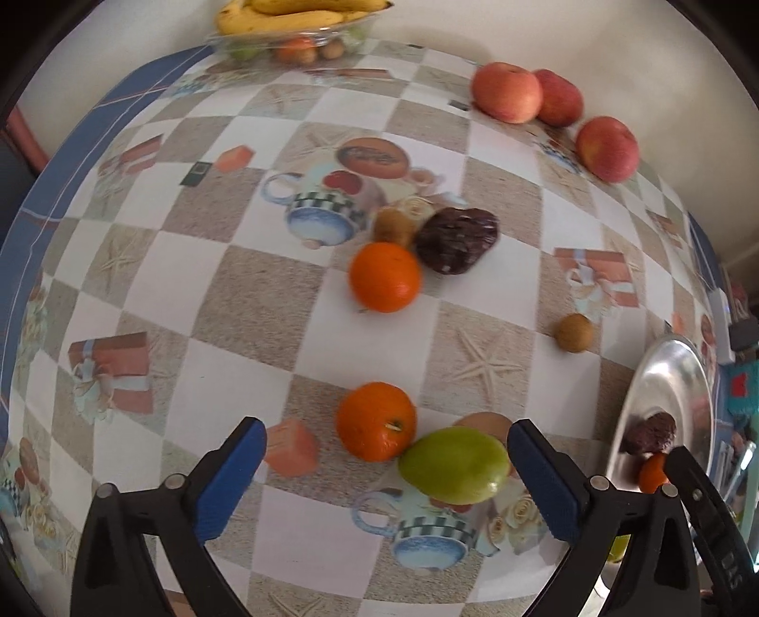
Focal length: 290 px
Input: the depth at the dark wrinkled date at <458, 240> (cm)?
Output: 13.6 cm.
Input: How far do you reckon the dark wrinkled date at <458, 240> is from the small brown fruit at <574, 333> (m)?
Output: Straight line: 0.091 m.
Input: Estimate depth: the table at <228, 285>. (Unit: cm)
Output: It's about 14.6 cm away.
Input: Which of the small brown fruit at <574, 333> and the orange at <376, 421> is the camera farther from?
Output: That would be the small brown fruit.
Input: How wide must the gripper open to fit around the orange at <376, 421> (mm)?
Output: 35 mm, roughly.
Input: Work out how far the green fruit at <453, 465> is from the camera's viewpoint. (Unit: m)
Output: The camera is 0.110 m from the green fruit at <453, 465>.
